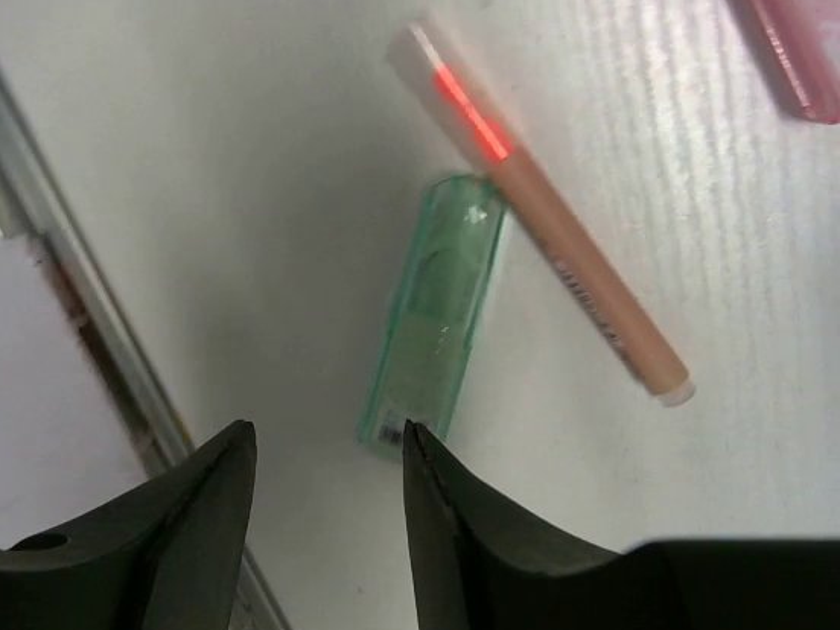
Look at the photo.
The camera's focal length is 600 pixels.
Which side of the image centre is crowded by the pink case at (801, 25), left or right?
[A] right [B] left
A
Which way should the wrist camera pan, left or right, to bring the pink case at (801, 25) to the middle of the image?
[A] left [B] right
B
